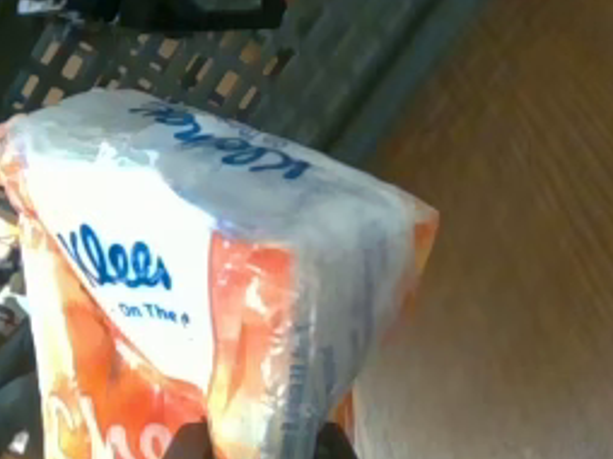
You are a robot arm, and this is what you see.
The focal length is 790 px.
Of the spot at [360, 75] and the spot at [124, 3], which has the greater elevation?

The spot at [124, 3]

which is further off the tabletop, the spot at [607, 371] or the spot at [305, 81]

The spot at [305, 81]

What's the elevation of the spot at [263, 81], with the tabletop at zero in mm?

99 mm

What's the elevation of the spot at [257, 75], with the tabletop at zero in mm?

105 mm

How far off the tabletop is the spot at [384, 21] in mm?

51 mm

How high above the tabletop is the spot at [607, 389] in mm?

0 mm

